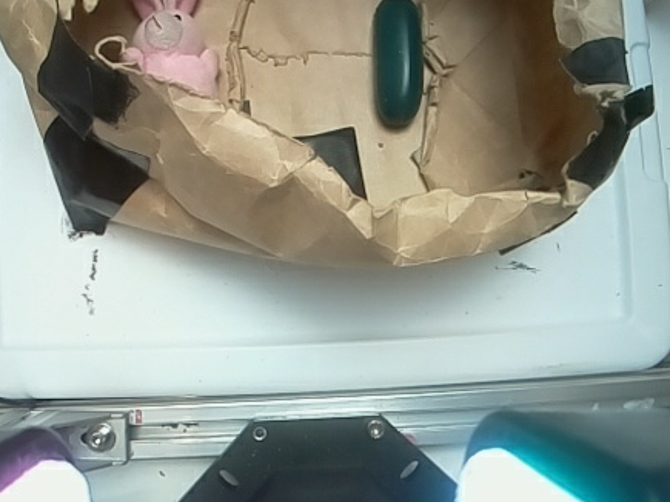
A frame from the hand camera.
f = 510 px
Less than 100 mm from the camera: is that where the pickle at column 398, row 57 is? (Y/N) N
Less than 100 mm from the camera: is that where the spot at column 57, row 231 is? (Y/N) N
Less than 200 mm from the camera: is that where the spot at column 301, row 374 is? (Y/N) N
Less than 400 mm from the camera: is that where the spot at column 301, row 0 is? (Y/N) Y
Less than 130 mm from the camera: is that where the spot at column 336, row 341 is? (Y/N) N
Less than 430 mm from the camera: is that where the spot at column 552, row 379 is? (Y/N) Y
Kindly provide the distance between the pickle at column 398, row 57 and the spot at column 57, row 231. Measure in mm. About 207 mm.
